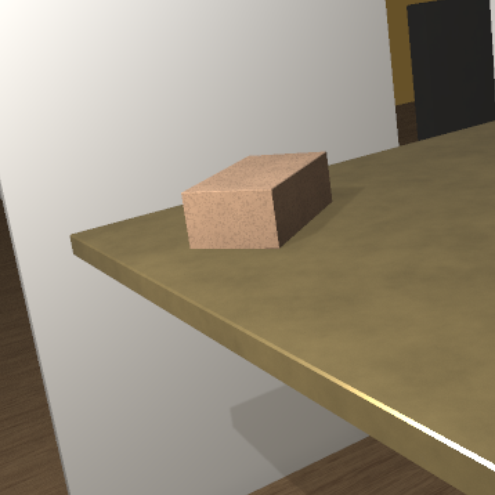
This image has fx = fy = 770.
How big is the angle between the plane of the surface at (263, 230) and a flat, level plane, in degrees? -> 90
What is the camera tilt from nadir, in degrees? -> 73
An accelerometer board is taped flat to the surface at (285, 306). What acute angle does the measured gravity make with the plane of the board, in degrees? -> 90
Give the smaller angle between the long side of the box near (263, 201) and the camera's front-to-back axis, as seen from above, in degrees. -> 26
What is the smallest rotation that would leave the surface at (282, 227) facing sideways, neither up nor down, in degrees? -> 1
